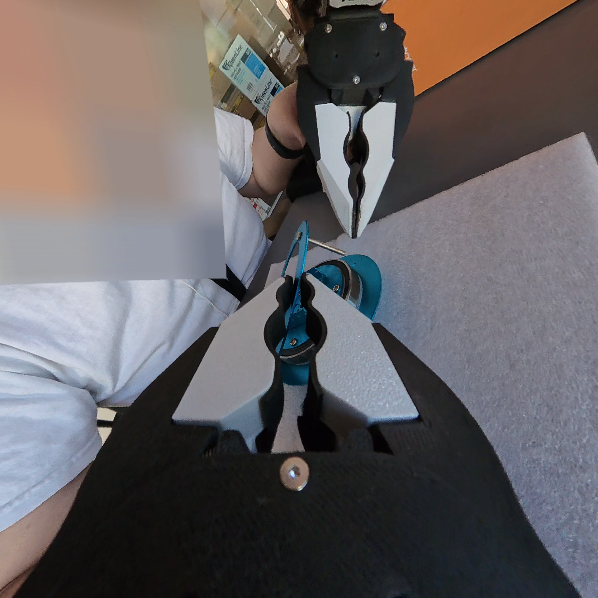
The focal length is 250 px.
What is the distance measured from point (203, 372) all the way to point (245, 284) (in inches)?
12.31

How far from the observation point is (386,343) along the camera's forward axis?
8.7cm

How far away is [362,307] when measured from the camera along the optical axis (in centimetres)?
17.1

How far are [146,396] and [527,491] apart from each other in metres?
0.139

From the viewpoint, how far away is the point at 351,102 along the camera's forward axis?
20.4cm

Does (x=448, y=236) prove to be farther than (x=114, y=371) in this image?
No

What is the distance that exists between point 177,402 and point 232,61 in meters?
3.120

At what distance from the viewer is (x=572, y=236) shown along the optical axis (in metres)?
0.121

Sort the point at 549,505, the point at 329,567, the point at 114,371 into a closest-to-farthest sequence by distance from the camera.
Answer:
the point at 329,567 < the point at 549,505 < the point at 114,371

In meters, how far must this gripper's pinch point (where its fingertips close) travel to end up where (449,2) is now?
0.262

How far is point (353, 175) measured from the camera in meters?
0.286

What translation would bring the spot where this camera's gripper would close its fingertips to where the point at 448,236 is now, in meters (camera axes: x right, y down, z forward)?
(0.102, -0.029, 0.016)

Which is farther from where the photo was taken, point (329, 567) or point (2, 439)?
point (2, 439)

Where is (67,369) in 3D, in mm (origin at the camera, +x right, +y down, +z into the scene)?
(-216, 65, 233)

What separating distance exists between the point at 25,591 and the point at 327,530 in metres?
0.049

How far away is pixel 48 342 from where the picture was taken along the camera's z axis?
0.221 meters

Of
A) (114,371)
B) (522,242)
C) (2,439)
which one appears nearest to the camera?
(522,242)

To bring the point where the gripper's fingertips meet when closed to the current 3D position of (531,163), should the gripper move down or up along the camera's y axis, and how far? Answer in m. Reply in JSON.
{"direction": "up", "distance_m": 0.069}

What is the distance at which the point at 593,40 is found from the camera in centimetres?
16.0

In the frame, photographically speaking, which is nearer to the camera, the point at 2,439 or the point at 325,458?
the point at 325,458

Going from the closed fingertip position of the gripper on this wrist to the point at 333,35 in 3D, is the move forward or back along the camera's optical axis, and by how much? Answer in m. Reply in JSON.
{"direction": "forward", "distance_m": 0.032}

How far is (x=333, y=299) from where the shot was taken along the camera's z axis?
0.364 ft

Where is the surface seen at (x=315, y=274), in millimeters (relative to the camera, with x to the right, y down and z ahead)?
(13, -19, 201)

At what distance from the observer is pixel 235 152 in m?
0.400

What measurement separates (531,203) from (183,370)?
0.193 m

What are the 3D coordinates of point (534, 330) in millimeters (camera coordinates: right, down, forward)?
(108, 14, 115)

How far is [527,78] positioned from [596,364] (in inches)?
8.37
